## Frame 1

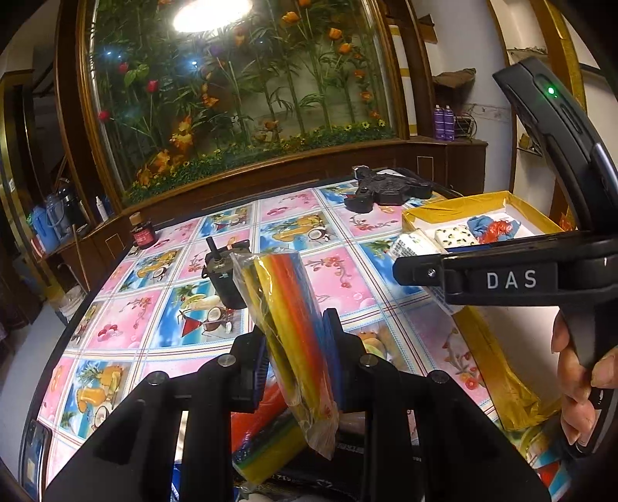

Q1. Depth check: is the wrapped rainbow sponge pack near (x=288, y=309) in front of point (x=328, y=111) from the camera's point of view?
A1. Yep.

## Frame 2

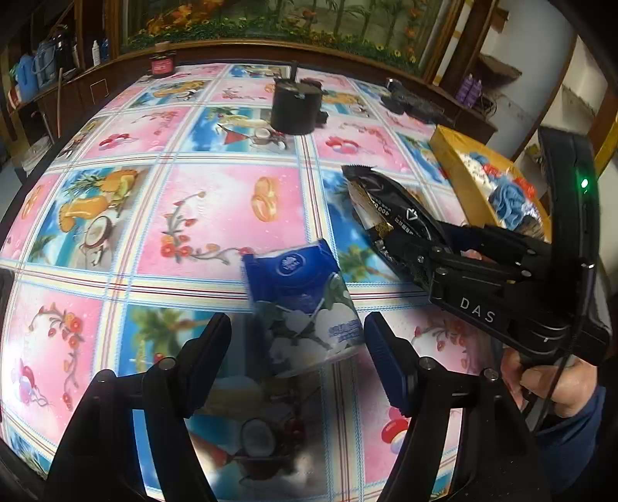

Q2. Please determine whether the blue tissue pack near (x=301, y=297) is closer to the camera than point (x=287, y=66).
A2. Yep.

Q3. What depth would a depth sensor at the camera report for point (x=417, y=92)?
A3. 102.3 centimeters.

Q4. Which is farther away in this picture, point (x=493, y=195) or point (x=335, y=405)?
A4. Point (x=493, y=195).

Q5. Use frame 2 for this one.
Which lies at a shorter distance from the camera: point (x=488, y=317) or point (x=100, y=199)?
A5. Point (x=488, y=317).

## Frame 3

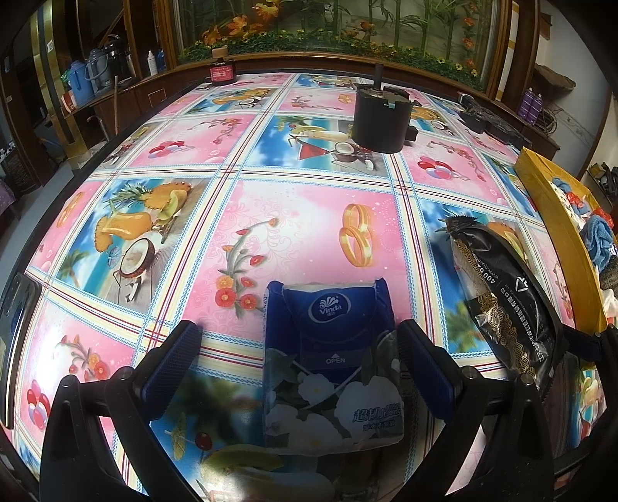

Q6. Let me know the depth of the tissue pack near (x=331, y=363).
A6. 8.2 centimeters.

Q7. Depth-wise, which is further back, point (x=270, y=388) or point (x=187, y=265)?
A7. Point (x=187, y=265).

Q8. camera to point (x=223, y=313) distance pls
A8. 11.8 centimeters.

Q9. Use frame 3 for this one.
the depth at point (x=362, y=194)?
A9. 17.2 centimeters.

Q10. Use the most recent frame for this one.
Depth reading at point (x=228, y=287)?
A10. 12.8 centimeters.

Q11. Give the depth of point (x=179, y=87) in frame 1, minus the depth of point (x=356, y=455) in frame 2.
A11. 81.4 centimeters.

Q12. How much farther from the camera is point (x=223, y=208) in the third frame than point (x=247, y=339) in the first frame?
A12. 7.2 centimeters.

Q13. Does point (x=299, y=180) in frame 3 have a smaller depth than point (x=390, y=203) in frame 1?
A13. Yep.

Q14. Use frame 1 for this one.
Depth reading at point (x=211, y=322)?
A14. 26.3 centimeters.

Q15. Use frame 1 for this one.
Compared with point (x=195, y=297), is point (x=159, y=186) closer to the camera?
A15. Nope.

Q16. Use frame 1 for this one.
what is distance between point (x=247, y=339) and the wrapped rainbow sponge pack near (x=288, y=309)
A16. 2.1 centimeters.

